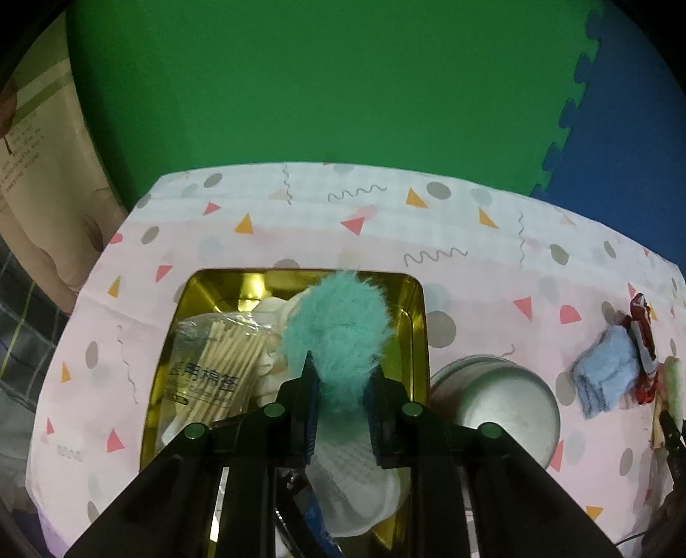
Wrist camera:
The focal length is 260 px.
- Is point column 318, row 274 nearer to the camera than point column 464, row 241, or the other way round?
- Point column 318, row 274.
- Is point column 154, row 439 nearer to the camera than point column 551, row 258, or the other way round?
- Point column 154, row 439.
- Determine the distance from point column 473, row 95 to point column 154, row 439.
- Around 43.8 cm.
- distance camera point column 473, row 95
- Around 21.4 cm.
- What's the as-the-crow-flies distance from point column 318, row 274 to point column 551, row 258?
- Around 26.7 cm.
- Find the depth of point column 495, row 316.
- Around 20.5 cm.
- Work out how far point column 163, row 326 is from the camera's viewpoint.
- Around 21.3 cm.
